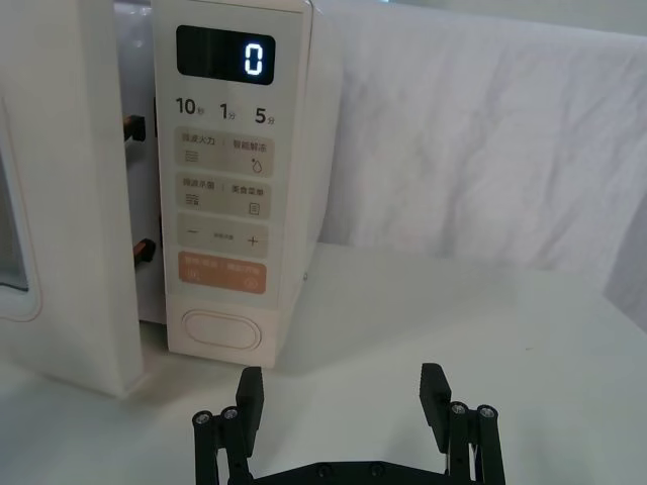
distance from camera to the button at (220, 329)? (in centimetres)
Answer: ~27.8 centimetres
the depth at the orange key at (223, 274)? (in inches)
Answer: ~10.2 inches
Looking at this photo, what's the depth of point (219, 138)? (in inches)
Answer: ~8.8 inches
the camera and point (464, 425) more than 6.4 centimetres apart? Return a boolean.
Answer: True
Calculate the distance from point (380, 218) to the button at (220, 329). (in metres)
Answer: ~0.368 metres
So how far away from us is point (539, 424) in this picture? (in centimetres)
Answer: ~28.7 centimetres
